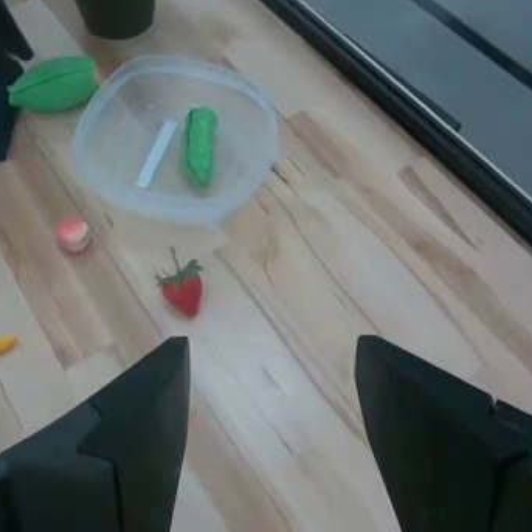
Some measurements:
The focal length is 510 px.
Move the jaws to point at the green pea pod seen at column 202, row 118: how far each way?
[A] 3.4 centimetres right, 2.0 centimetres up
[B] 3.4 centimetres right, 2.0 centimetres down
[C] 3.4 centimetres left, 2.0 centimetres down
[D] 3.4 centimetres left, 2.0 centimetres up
[D]
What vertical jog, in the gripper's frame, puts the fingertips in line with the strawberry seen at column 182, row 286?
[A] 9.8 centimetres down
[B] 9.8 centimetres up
[A]
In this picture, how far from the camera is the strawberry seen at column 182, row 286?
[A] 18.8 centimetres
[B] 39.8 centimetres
[B]
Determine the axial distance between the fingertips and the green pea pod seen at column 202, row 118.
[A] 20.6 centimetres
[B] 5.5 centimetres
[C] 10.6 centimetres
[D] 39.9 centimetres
[D]
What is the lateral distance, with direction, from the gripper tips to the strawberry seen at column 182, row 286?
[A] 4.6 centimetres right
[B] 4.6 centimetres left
[B]
